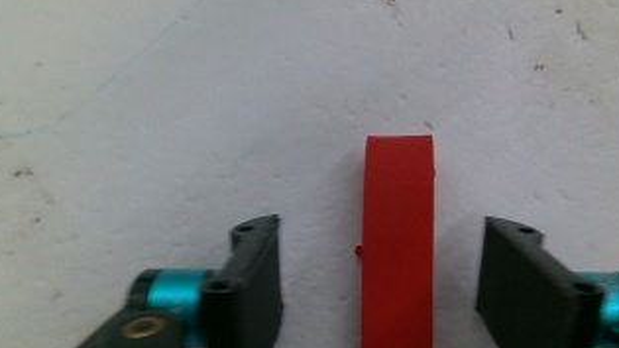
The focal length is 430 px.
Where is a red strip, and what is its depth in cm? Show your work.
Location: (395, 288)
Edge pixels: (362, 299), (431, 299)
Apparent size = 431 - 362 = 69 px
Actual size: about 1.6 cm
Distance from the camera = focal length * actual size / apparent size = 430 * 1.6 / 69 = 10.0 cm
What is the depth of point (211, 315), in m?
0.069
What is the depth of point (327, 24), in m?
0.125
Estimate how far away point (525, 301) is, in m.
0.076
